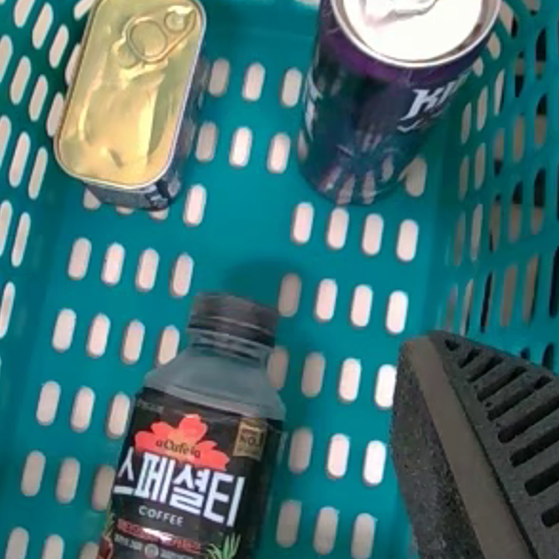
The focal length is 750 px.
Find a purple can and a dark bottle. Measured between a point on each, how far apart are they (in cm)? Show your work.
Purple can: at (409, 8), depth ~ 23.6 cm
Dark bottle: at (205, 434), depth ~ 29.9 cm
Difference across the image ~ 16.2 cm
Depth difference = 29.9 - 23.6 = 6.3 cm
Straight-line distance = sqrt(difference across the image**2 + depth difference**2) = sqrt(16.2**2 + 6.3**2) = 17.4 cm
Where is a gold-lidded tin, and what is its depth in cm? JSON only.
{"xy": [138, 86], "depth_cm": 34.9}
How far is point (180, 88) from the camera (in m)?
0.348
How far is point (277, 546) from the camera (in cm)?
35.7
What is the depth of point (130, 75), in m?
0.351
